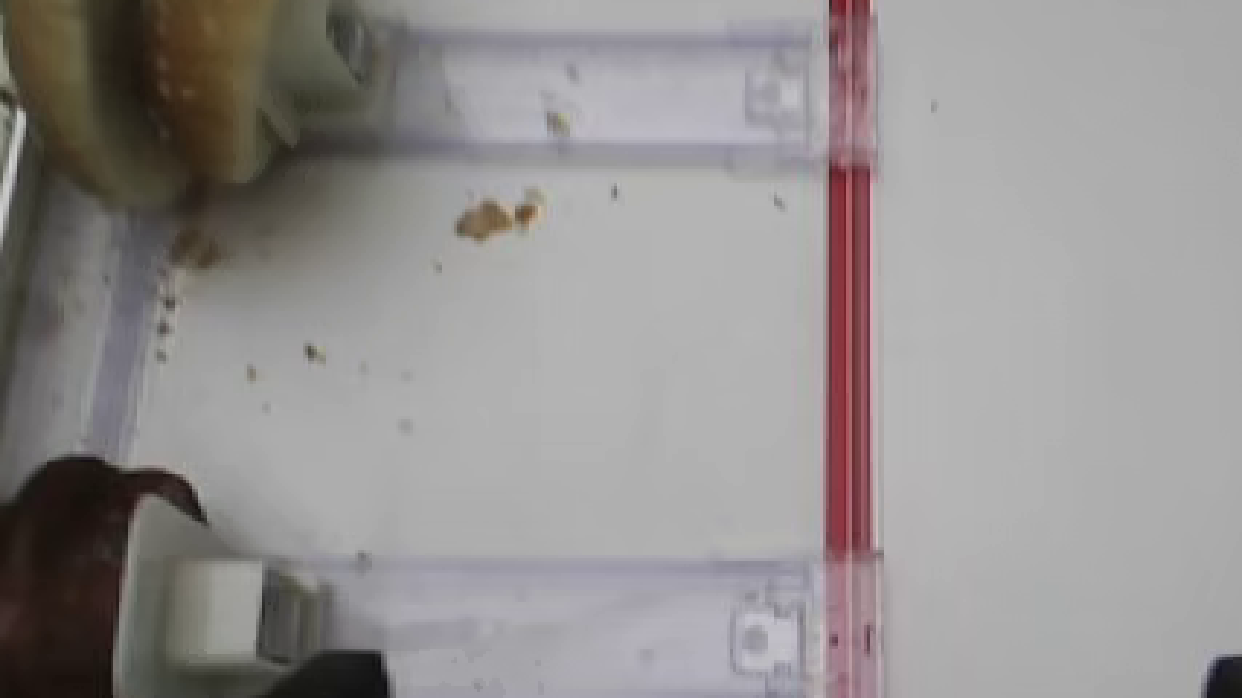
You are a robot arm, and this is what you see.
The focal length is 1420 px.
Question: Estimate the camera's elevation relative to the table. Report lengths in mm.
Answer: It's 303 mm up.

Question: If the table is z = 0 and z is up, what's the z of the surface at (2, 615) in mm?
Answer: It's 58 mm up.

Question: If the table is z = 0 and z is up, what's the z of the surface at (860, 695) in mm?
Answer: Its height is 0 mm.

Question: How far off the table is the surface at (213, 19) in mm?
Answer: Its height is 73 mm.

